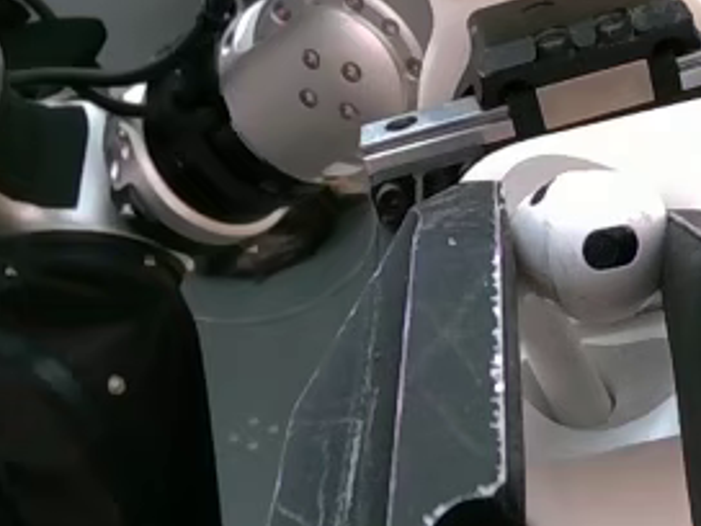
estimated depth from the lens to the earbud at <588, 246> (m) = 0.09
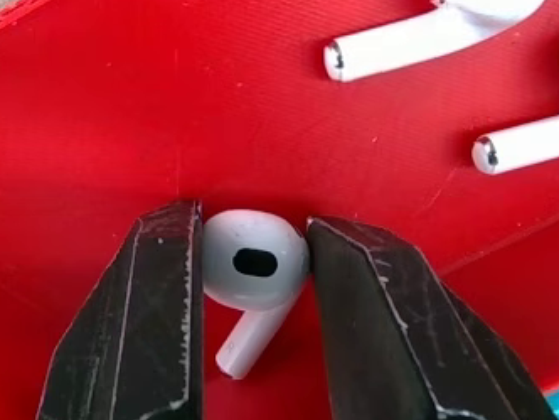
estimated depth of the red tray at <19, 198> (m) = 0.10
